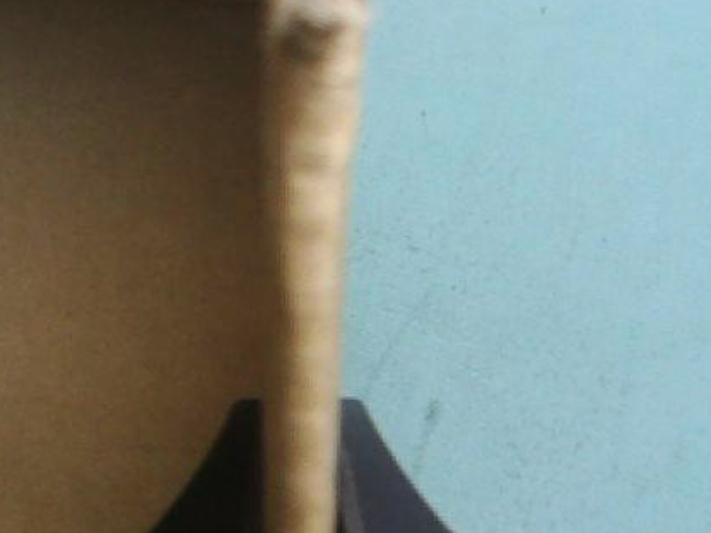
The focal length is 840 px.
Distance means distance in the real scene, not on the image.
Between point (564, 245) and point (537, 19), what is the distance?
12.0 centimetres

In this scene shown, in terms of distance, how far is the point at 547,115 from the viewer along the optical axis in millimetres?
432

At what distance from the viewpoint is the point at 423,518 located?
0.089 metres

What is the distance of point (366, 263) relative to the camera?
1.319 feet

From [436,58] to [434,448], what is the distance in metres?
0.192

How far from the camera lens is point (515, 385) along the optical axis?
0.400 m

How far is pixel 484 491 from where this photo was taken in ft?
1.274

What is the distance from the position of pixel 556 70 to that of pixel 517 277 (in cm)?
11.1

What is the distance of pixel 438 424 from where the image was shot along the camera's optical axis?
1.285ft

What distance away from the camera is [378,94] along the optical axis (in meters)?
0.421

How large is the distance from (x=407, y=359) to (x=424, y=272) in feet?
0.139

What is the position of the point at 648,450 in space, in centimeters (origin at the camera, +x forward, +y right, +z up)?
(40.3, 13.3, -8.3)

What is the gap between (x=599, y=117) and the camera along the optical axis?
436 mm

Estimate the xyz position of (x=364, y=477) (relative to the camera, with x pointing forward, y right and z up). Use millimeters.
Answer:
(98, 1, -24)

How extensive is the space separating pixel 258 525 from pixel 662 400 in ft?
1.171

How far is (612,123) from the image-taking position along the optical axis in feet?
1.430

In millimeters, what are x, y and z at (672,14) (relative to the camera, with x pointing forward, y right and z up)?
(454, 164, 132)

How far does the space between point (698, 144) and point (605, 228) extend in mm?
67
